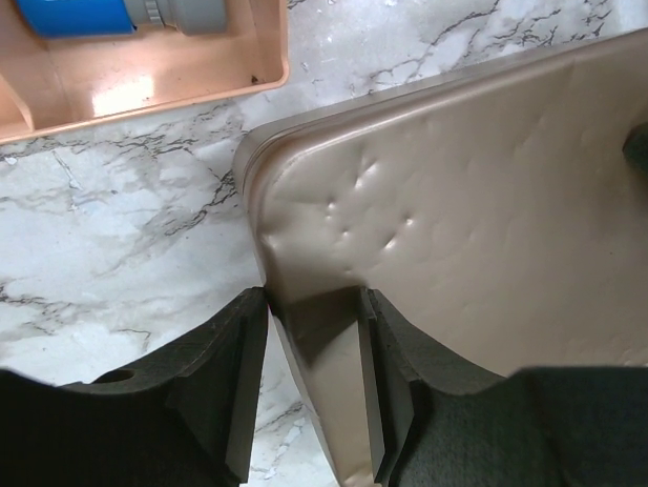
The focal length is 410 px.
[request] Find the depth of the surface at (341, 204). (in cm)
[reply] 13.6
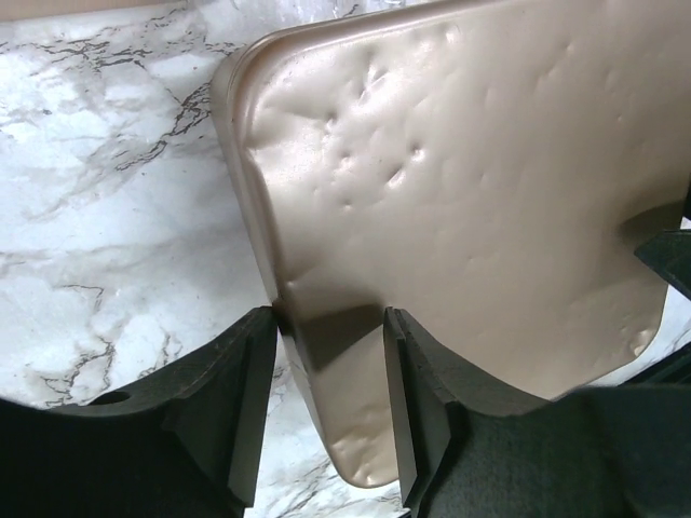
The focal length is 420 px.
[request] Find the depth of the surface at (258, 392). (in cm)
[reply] 12.3
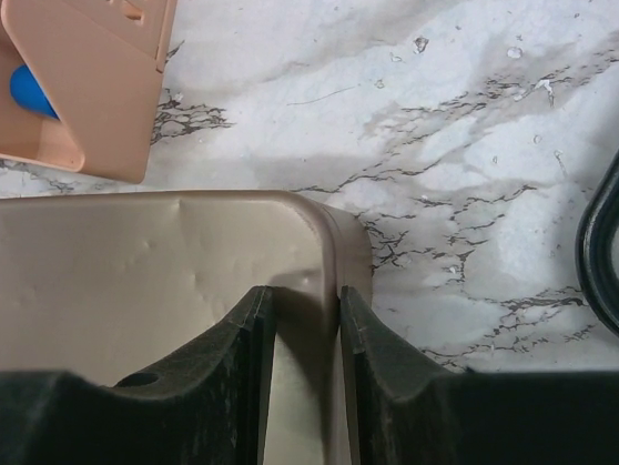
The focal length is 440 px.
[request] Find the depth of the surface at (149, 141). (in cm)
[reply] 24.8
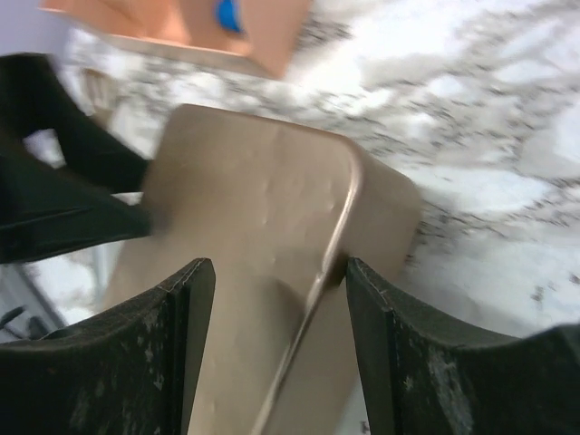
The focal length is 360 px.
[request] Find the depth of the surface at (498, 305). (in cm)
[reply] 17.6
